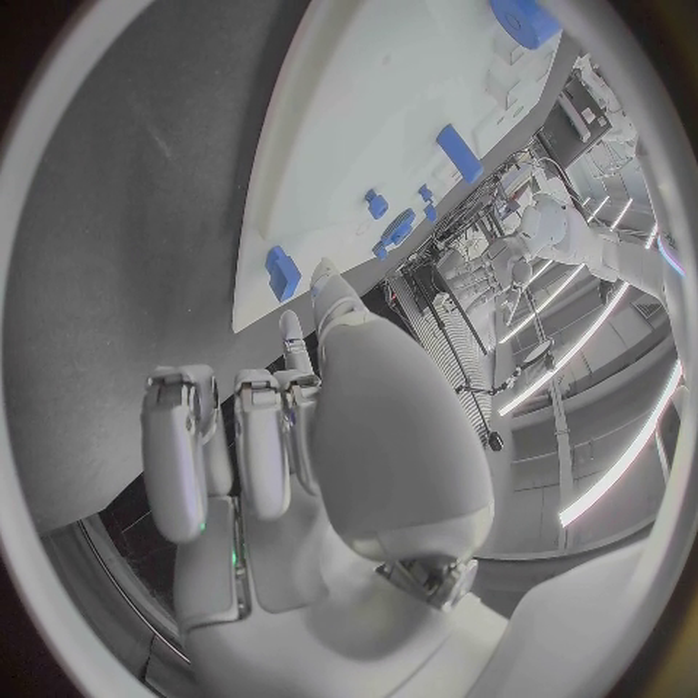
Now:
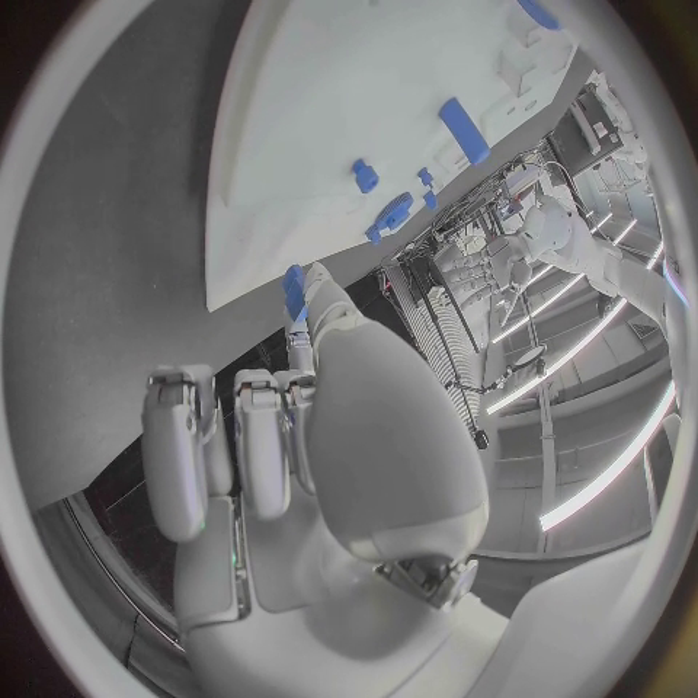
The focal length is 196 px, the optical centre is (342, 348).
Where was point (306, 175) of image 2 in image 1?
[328, 208]
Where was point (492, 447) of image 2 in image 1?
[506, 448]
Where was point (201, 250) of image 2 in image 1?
[232, 277]
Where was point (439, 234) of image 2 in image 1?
[440, 242]
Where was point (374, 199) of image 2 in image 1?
[382, 221]
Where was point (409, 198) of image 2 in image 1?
[411, 214]
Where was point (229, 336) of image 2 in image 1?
[247, 356]
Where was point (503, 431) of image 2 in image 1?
[517, 431]
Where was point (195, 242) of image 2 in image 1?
[228, 269]
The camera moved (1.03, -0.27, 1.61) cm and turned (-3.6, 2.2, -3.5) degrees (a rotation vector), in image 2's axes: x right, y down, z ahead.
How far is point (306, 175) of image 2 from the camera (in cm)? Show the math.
Match in image 1: (328, 208)
Lens distortion: too large to triangulate
Estimated depth ≈ 8.3 cm
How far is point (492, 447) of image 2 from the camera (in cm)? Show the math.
Match in image 1: (506, 448)
Lens distortion: too large to triangulate
Estimated depth ≈ 231.6 cm
